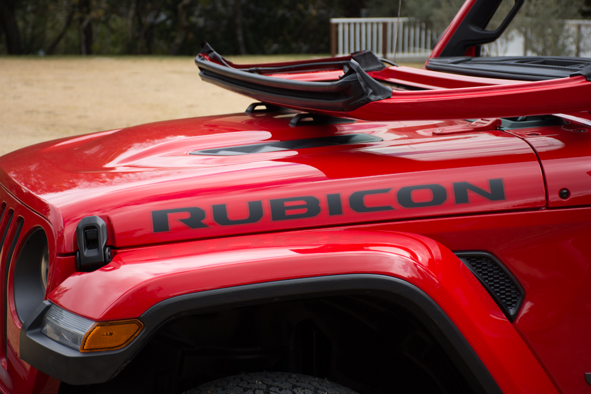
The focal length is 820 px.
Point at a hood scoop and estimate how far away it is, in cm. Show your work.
Position in the image: (290, 145)
Edges: (191, 154), (380, 138)
Span in pixels = √((380 − 191)² + (154 − 138)²) = 190 px
Actual span ≈ 44.1 cm
Depth = focal length × actual span ÷ span in pixels = 820 × 44.1 ÷ 190 = 190.3 cm
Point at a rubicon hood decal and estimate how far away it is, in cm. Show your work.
Position in the image: (328, 204)
Edges: (154, 222), (503, 189)
Span in pixels = √((503 − 154)² + (222 − 189)²) = 351 px
Actual span ≈ 71.4 cm
Depth = focal length × actual span ÷ span in pixels = 820 × 71.4 ÷ 351 = 166.8 cm
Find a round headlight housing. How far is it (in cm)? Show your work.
Position in the image: (31, 274)
Edges: (23, 321), (38, 228)
Span in pixels = √((38 − 23)² + (321 − 228)²) = 94 px
Actual span ≈ 20.7 cm
Depth = focal length × actual span ÷ span in pixels = 820 × 20.7 ÷ 94 = 180.6 cm
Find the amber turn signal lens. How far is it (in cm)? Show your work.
Position in the image: (111, 335)
Edges: (80, 348), (143, 325)
Span in pixels = √((143 − 80)² + (348 − 325)²) = 67 px
Actual span ≈ 12.4 cm
Depth = focal length × actual span ÷ span in pixels = 820 × 12.4 ÷ 67 = 151.8 cm
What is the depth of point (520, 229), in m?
1.691
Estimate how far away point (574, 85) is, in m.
1.682
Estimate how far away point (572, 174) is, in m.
1.703
